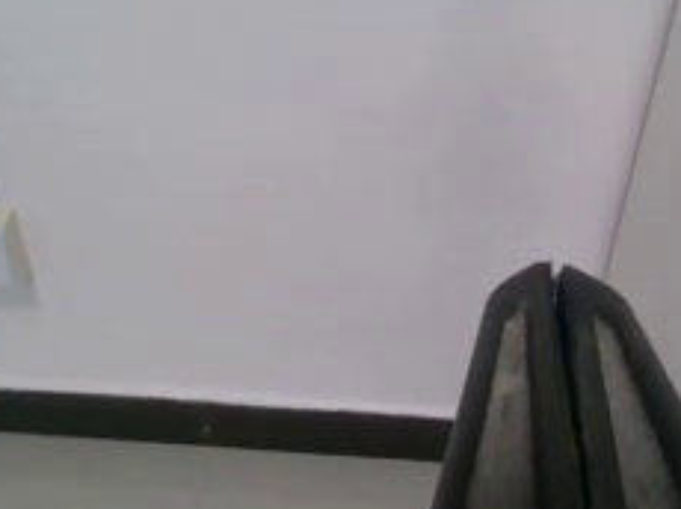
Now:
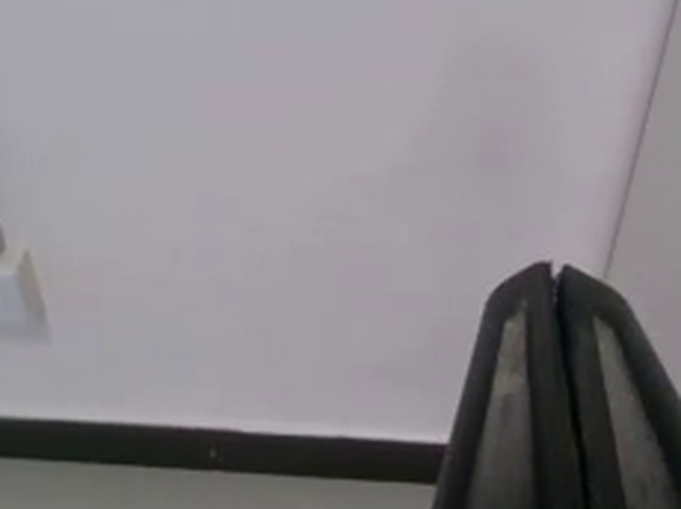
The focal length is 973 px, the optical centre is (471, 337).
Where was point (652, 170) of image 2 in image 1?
[666, 120]
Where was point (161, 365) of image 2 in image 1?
[153, 334]
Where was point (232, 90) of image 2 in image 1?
[227, 37]
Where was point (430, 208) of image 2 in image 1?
[433, 166]
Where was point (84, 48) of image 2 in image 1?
out of view
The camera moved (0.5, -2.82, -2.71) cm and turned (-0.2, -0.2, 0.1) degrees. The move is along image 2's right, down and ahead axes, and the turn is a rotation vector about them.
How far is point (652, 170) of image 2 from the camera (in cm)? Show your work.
Match in image 1: (666, 120)
Lens distortion: small
Corrected for the turn = (666, 120) rotated by (0.2, 0.2, -0.1) degrees = (669, 116)
Parallax in y = 116 - 170 = -54 px
Pixels from centre = 116 - 337 = -221 px
Depth = (focal length * move down - pixels from centre * move ahead) / parallax = (973 * (-2.82) - (-221) * (-2.71)) / (-54) = (-2743.86 - 598.91) / (-54) = -3342.77 / (-54) = 61.9 cm
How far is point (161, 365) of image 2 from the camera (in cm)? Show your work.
Match in image 1: (153, 334)
Lens distortion: small
Corrected for the turn = (153, 334) rotated by (0.2, 0.2, -0.1) degrees = (157, 331)
Parallax in y = 331 - 365 = -34 px
Pixels from centre = 331 - 337 = -6 px
Depth = (focal length * move down - pixels from centre * move ahead) / parallax = (973 * (-2.82) - (-6) * (-2.71)) / (-34) = (-2743.86 - 16.26) / (-34) = -2760.12 / (-34) = 81.2 cm
